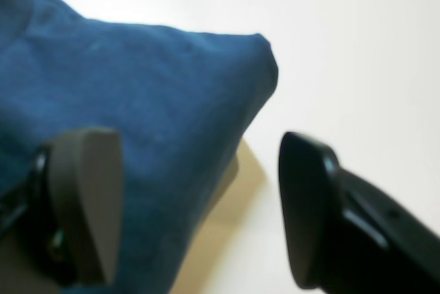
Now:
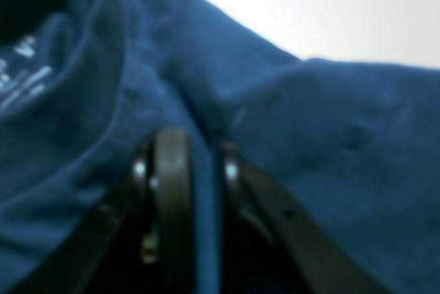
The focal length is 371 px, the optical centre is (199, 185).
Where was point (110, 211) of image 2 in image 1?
on the gripper
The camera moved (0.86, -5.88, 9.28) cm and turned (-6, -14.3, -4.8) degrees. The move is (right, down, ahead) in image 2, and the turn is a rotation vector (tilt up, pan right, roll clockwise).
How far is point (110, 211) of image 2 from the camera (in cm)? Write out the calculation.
Same point in image 1: it moves with the camera, so can't triangulate
Depth: about 8.4 cm
